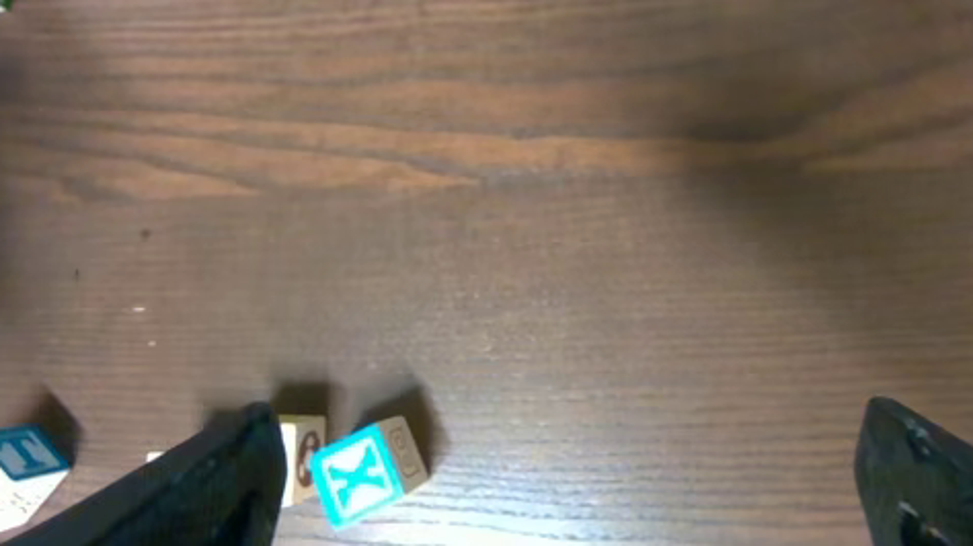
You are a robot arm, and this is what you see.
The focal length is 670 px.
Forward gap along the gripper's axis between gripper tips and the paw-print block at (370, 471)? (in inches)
4.4 inches
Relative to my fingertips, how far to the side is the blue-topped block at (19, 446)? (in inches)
9.1 inches to the left
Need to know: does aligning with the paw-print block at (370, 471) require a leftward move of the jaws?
yes
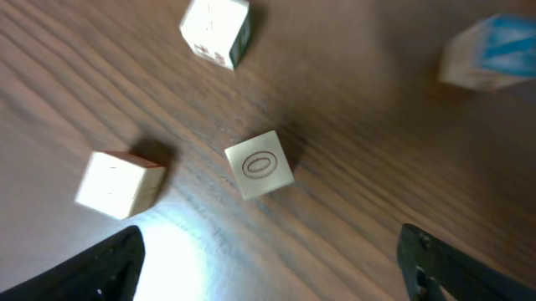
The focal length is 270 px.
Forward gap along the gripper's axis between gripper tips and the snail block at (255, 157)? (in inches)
2.4 inches
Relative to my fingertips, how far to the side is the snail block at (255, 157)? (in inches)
0.2 inches to the left
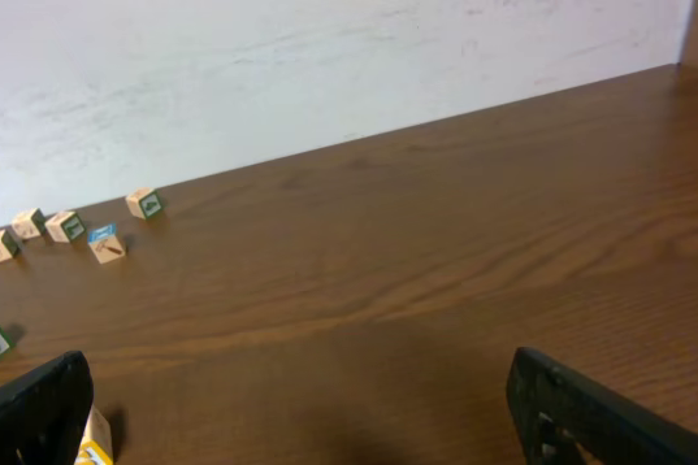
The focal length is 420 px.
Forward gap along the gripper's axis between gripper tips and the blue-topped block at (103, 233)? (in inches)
13.6 inches
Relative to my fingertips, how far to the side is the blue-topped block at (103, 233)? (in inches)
8.2 inches to the left
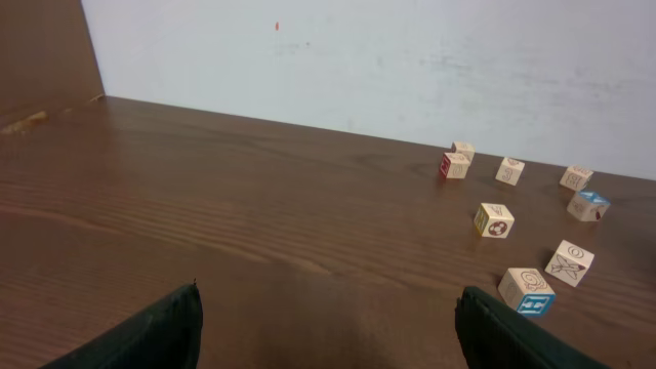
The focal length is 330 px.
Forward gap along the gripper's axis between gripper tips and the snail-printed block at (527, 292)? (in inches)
5.7 inches
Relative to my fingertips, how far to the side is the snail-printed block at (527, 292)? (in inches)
6.7 inches to the right
